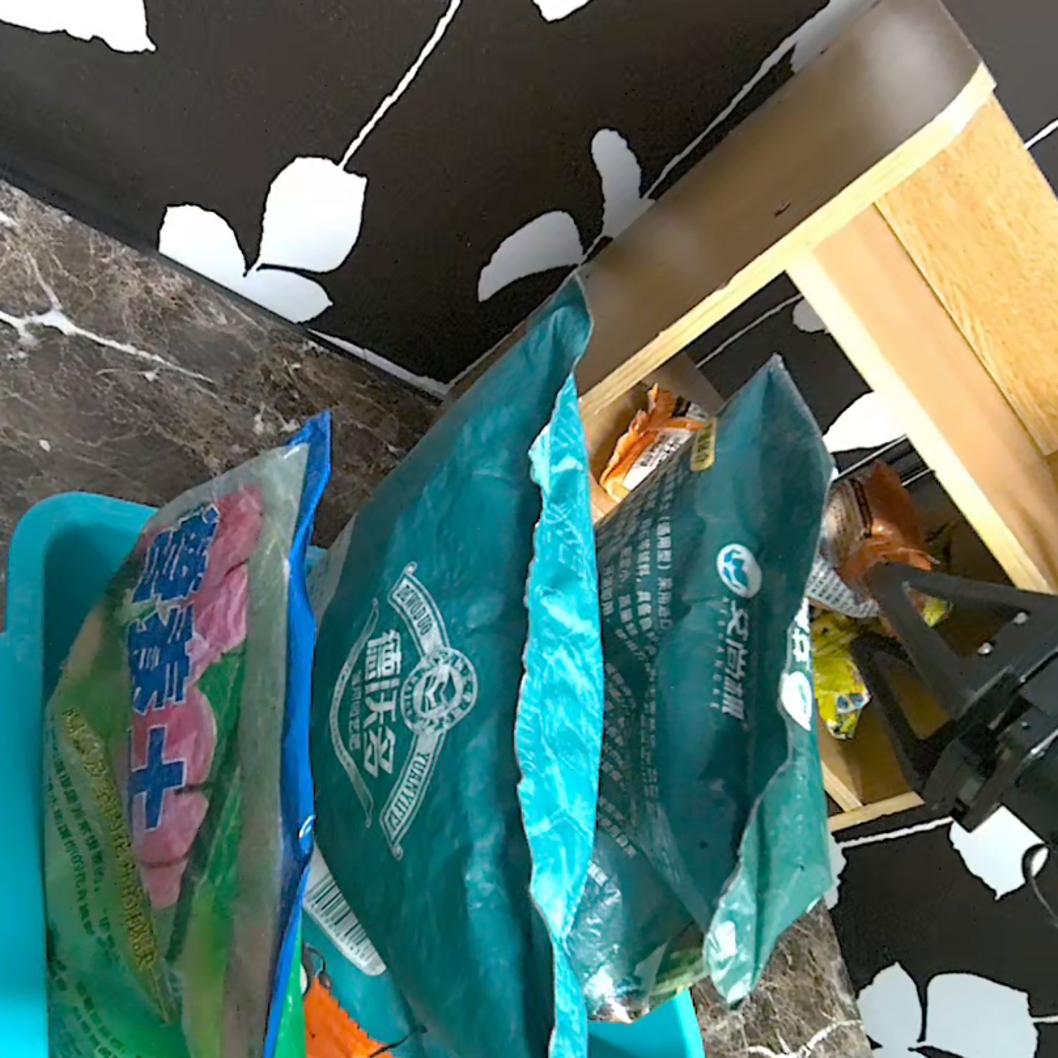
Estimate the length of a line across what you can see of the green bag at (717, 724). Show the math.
Physical size: about 19.6 cm
Edge pixels: (699, 975), (741, 391)
Size in the image = sqrt((741 - 699)^2 + (975 - 391)^2) = 586 px
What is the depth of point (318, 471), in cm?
22.8
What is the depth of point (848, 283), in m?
0.40
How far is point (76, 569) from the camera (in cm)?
34.2
